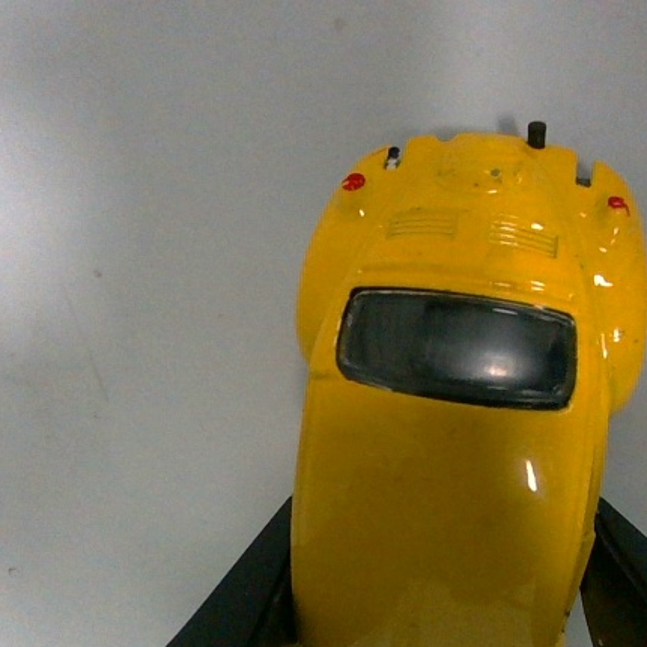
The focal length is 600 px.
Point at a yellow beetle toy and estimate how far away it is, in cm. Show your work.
Location: (453, 453)
Endpoints: (301, 423), (606, 432)
Apparent size = √((606 - 301)² + (432 - 423)²) = 305 px
Real size ≈ 3.7 cm
Distance from the camera = focal length · real size / apparent size = 600 · 3.7 / 305 = 7.3 cm
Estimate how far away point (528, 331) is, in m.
0.07
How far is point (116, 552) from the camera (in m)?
0.15
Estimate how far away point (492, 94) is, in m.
0.09
